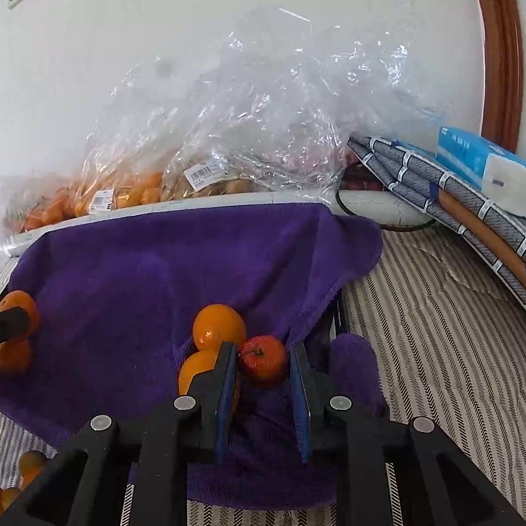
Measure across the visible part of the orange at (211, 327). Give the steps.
Physical size ≈ 3.0 cm
Edge pixels: (192, 332), (243, 321)
Apparent size = √((243 − 192)² + (332 − 321)²) = 52 px
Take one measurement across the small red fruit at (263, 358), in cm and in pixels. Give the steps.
Physical size ≈ 2.2 cm
Edge pixels: (263, 335), (263, 387)
Apparent size = 387 − 335 = 52 px
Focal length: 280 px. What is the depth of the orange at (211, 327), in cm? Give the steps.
Distance from the camera = focal length × physical size ÷ apparent size = 280 × 3.0 ÷ 52 = 16.2 cm
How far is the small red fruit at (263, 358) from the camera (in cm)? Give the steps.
Distance from the camera = focal length × physical size ÷ apparent size = 280 × 2.2 ÷ 52 = 11.8 cm
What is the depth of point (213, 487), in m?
0.102
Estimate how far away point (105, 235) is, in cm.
25.3
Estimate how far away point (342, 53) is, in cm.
15.7
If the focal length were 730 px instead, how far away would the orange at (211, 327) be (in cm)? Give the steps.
Distance from the camera = focal length × physical size ÷ apparent size = 730 × 3.0 ÷ 52 = 42.1 cm
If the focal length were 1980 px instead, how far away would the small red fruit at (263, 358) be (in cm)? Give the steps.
Distance from the camera = focal length × physical size ÷ apparent size = 1980 × 2.2 ÷ 52 = 83.8 cm
